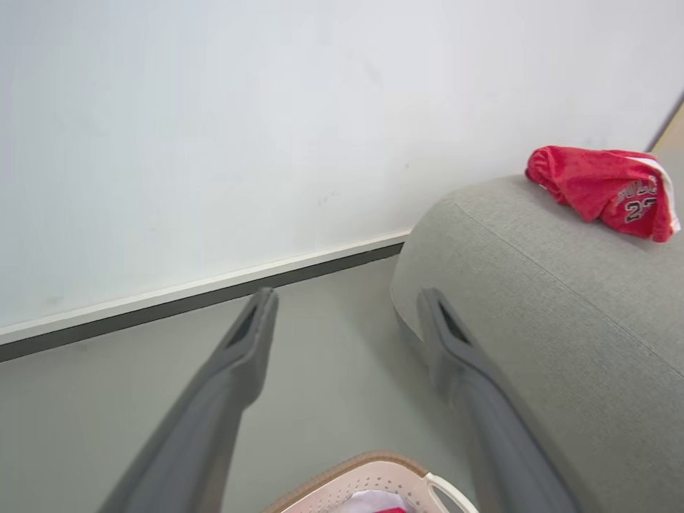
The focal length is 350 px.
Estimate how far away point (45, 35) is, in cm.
36.8
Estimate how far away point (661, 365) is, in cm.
33.1
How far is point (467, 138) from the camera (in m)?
0.805
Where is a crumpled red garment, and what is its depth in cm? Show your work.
Pixel: (609, 189)
Edge pixels: (527, 166), (673, 203)
Apparent size = √((673 − 527)² + (203 − 166)²) = 151 px
Real size ≈ 18.6 cm
Distance = focal length × real size ÷ apparent size = 350 × 18.6 ÷ 151 = 43.1 cm
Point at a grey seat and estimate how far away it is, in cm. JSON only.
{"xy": [595, 341], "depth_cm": 36.7}
